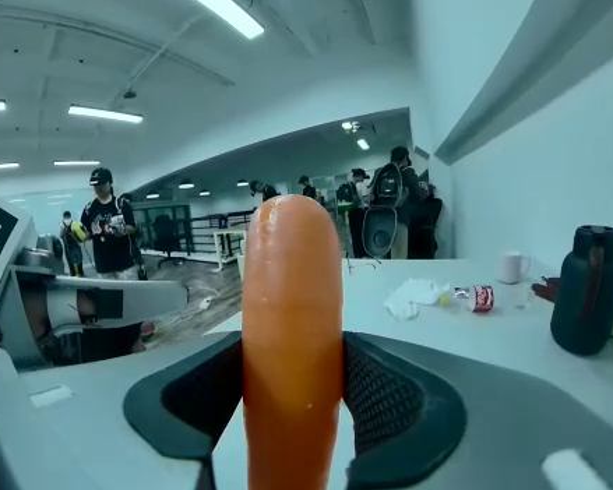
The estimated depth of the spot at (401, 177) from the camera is 5.4 ft.
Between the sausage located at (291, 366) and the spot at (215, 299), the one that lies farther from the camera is the spot at (215, 299).
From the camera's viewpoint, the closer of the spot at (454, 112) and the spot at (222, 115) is the spot at (454, 112).
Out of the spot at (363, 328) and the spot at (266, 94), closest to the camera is the spot at (363, 328).
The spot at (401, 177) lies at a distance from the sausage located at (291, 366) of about 6.1 ft.
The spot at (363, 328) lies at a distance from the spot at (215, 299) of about 7.8 ft.
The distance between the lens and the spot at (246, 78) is 9.1 ft.
